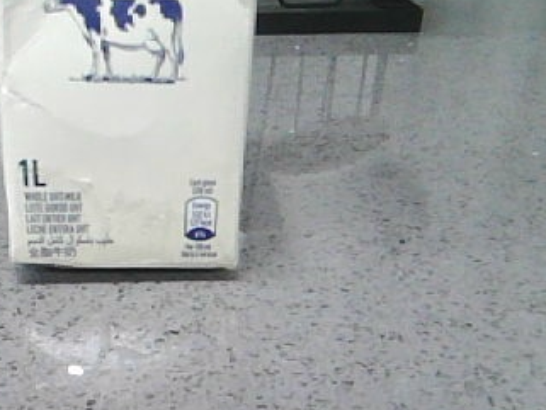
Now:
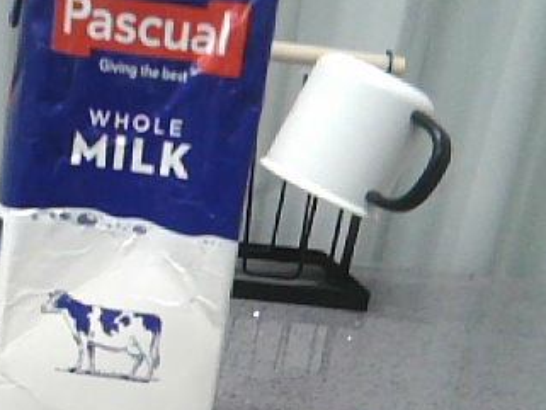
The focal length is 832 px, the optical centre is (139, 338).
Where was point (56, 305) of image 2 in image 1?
[60, 1]
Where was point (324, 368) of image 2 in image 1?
[374, 91]
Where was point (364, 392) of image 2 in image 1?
[420, 109]
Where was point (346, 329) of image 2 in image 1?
[397, 51]
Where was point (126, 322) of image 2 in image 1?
[141, 12]
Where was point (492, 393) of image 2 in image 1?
out of view
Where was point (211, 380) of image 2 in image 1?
[243, 72]
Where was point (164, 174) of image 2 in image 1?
out of view
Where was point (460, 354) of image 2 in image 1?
[526, 62]
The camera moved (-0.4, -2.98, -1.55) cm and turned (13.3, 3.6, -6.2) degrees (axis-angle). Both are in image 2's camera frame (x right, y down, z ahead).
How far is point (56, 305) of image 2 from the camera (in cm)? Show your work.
Match in image 1: (60, 1)
Lens distortion: small
Corrected for the turn = (60, 1) rotated by (-13.3, -3.6, 6.2) degrees = (38, 199)
Disparity in y = 199 − 305 = -106 px
Pixels from centre = 199 − 338 = -139 px
Depth = (focal length × move down − pixels from centre × move ahead) / disparity = (832 × (-2.98) − (-139) × (-1.55)) / (-106) = (-2479.36 − 215.45) / (-106) = -2694.81 / (-106) = 25.4 cm
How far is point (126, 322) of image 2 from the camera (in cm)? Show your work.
Match in image 1: (141, 12)
Lens distortion: small
Corrected for the turn = (141, 12) rotated by (-13.3, -3.6, 6.2) degrees = (113, 218)
Disparity in y = 218 − 322 = -104 px
Pixels from centre = 218 − 338 = -120 px
Depth = (focal length × move down − pixels from centre × move ahead) / disparity = (832 × (-2.98) − (-120) × (-1.55)) / (-104) = (-2479.36 − 186) / (-104) = -2665.36 / (-104) = 25.6 cm
